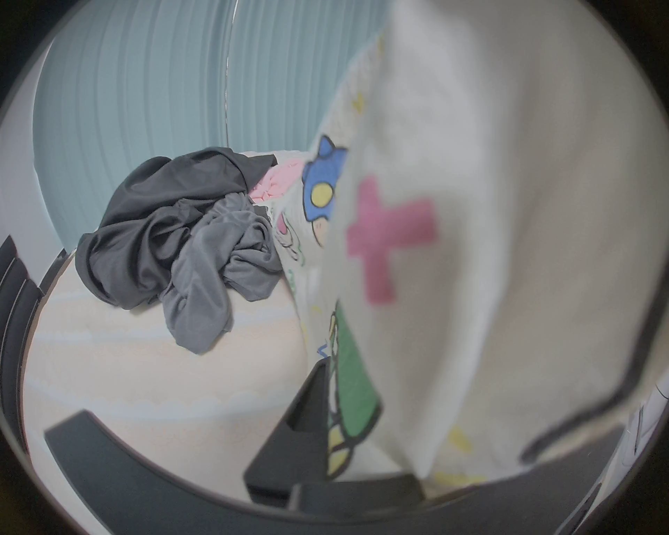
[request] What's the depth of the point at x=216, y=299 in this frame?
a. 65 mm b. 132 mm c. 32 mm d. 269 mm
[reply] b
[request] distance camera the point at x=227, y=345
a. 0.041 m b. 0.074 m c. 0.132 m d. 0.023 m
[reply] c
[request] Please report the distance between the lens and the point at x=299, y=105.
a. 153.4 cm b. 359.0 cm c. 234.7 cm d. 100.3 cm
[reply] d
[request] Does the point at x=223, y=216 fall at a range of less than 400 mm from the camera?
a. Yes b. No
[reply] a
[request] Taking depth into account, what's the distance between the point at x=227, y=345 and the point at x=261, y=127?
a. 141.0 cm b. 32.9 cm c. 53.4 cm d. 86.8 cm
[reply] a
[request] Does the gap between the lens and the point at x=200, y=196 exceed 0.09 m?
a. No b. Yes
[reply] b
